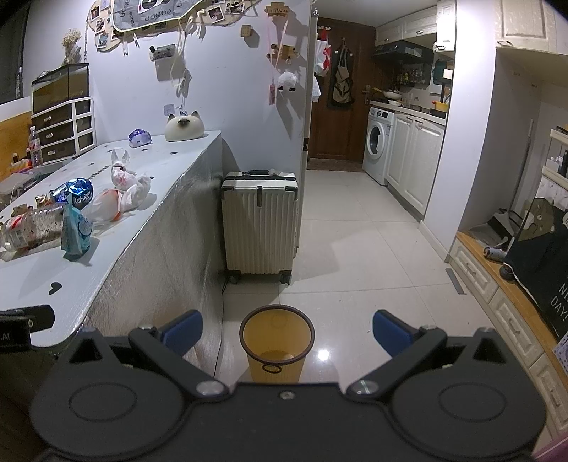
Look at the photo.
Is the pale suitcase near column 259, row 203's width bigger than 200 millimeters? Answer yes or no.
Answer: Yes
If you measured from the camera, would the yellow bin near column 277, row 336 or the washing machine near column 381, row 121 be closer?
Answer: The yellow bin is closest.
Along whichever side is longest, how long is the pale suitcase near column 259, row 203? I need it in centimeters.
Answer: It's 52.6 centimeters long.
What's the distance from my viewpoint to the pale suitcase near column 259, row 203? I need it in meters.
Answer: That's 1.159 meters.
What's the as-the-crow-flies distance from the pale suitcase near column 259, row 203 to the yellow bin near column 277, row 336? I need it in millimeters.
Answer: That's roughly 573 millimeters.
